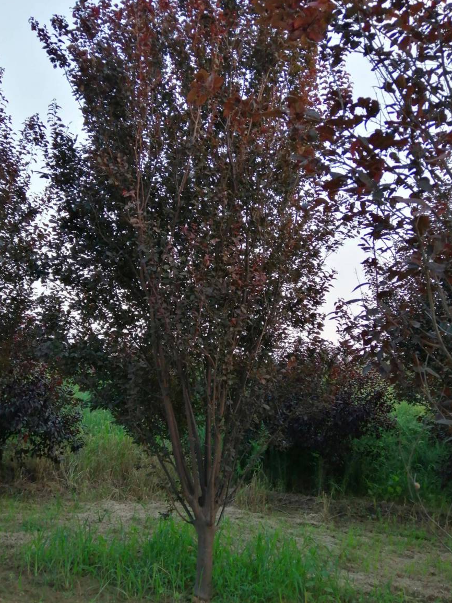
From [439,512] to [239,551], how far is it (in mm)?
3549

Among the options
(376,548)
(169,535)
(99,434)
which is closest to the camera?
(169,535)

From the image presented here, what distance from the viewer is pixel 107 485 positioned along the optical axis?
778 centimetres

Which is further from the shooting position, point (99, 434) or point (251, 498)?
point (99, 434)

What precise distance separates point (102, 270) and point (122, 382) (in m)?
0.73

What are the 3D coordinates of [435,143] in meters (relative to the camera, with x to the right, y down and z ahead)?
(0.75, -0.57, 2.31)

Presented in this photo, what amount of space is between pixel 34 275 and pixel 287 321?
5.86ft

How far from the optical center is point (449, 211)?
2.31m

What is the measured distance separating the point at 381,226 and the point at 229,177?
2.00m

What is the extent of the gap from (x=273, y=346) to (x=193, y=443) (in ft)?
2.74

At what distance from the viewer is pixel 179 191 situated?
4.04 meters

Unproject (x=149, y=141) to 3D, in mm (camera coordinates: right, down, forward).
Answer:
(-485, -1013, 4060)

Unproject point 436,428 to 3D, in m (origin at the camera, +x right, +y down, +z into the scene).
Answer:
(2.59, 1.56, 7.92)

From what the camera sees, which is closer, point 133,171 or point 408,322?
point 408,322

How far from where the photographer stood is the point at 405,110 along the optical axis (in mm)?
2376

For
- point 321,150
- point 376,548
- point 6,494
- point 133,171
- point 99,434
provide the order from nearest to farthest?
point 321,150 < point 133,171 < point 376,548 < point 6,494 < point 99,434

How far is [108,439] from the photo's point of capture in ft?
30.3

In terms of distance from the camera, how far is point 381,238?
2579 mm

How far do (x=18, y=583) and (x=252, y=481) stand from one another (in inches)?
161

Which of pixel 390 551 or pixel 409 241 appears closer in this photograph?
pixel 409 241

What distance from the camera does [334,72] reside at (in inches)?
168

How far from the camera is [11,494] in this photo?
25.1 feet

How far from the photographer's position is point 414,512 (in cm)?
773
